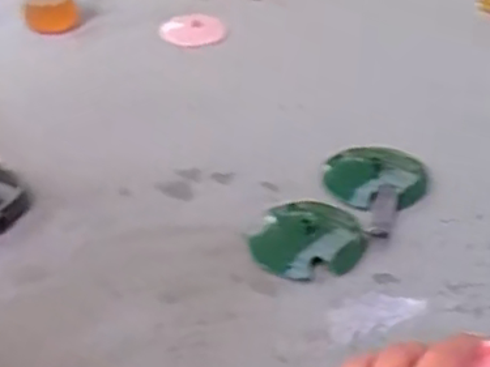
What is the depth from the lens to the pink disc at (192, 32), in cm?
72.2
